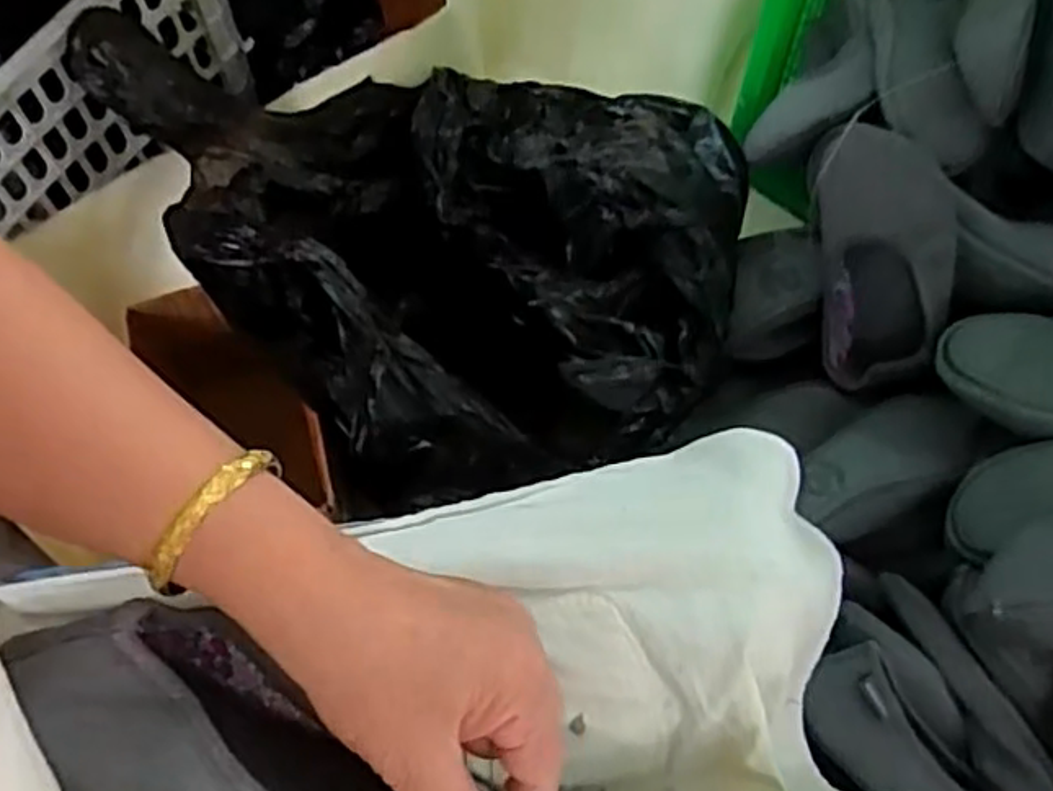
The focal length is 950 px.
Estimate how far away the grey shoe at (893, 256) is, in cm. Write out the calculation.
Edge pixels: (864, 122), (882, 385)
Real span parallel to the image plane ≈ 20.9 cm
Apparent span = sqrt((882 - 864)^2 + (385 - 122)^2) = 264 px
Depth = focal length * real span / apparent span = 950 * 20.9 / 264 = 75.2 cm
